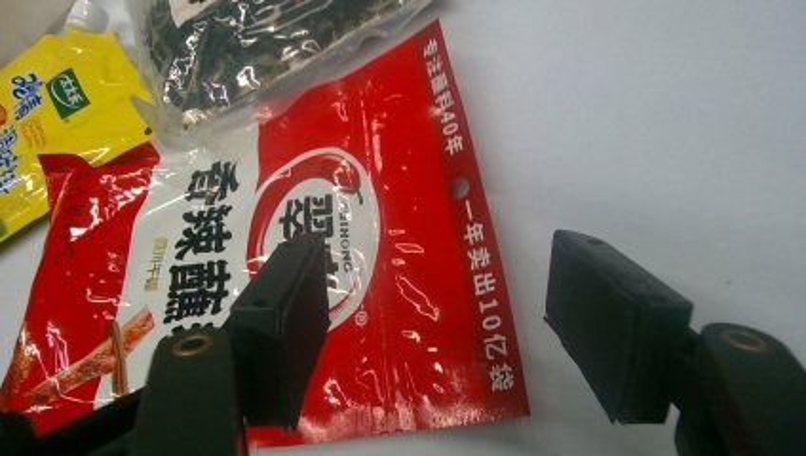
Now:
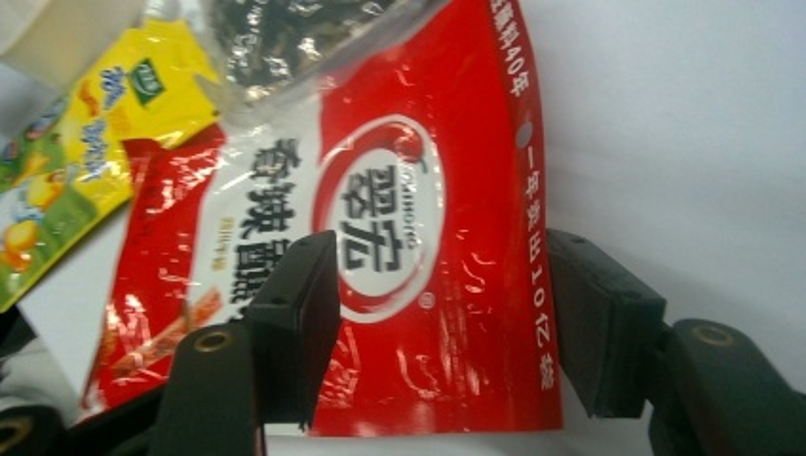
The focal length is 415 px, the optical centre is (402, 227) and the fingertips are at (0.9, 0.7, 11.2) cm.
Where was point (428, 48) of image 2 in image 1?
[362, 88]
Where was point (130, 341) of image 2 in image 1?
[47, 366]
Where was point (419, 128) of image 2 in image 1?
[354, 161]
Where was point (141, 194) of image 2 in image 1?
[62, 212]
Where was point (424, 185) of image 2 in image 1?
[360, 214]
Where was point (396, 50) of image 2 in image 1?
[332, 86]
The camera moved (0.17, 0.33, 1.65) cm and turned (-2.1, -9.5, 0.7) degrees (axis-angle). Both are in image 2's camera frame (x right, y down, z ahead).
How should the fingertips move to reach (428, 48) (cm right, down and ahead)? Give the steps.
In image 1: (362, 88)
Lens distortion: small
Without the rotation = (362, 88) rotated by (2.1, 9.5, -0.7) degrees = (429, 71)
Disparity in y = 71 - 48 = 23 px
Pixels from centre = 71 - 227 = -156 px
Depth = (focal length * move down - pixels from centre * move ahead) / disparity = (415 * 0.33 - (-156) * 1.65) / 23 = (136.95 - (-257.4)) / 23 = 394.35 / 23 = 17.1 cm
Right of the camera = (x - centre x) * depth / focal length = (428 - 402) * 17.1 / 415 = 1.1 cm
Down from the camera = (y - centre y) * depth / focal length = (48 - 227) * 17.1 / 415 = -7.4 cm
From the fingertips = (right, down, depth) - fingertips = (1.1, -7.4, 17.1) - (0.9, 0.7, 11.2) = (0.2, -8.1, 5.9) cm
Between the fingers? no
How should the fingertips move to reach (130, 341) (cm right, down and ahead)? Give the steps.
In image 1: (47, 366)
Lens distortion: small
Without the rotation = (47, 366) rotated by (2.1, 9.5, -0.7) degrees = (156, 338)
Disparity in x = 156 - 130 = 26 px
Pixels from centre = 156 - 402 = -246 px
Depth = (focal length * move right - pixels from centre * move ahead) / disparity = (415 * 0.17 - (-246) * 1.65) / 26 = (70.55 - (-405.9)) / 26 = 476.45 / 26 = 18.3 cm
Right of the camera = (x - centre x) * depth / focal length = (130 - 402) * 18.3 / 415 = -12.0 cm
Down from the camera = (y - centre y) * depth / focal length = (341 - 227) * 18.3 / 415 = 5.0 cm
From the fingertips = (right, down, depth) - fingertips = (-12.0, 5.0, 18.3) - (0.9, 0.7, 11.2) = (-12.9, 4.3, 7.1) cm
Between the fingers? no
